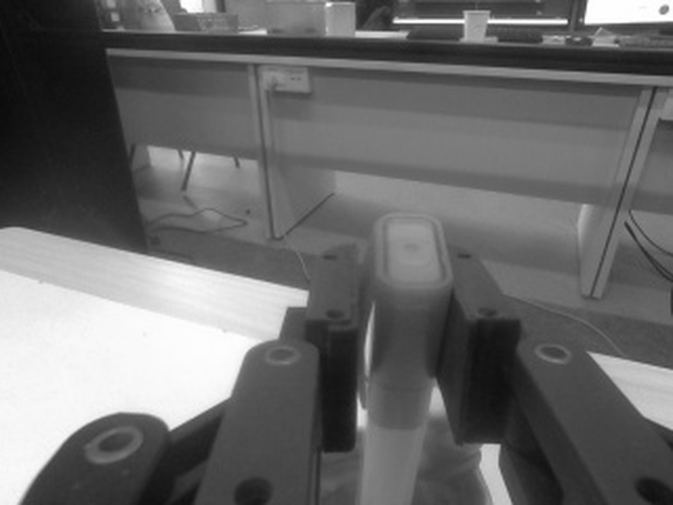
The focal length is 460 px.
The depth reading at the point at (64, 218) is 1.3 metres.
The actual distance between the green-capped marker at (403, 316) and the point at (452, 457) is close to 0.1 metres.
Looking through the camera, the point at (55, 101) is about 1.2 metres away.
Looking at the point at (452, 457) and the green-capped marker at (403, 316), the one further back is the point at (452, 457).
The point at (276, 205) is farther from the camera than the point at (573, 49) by 1.0 metres.
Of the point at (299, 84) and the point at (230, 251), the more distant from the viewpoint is the point at (230, 251).
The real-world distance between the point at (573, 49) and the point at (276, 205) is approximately 1.2 metres.
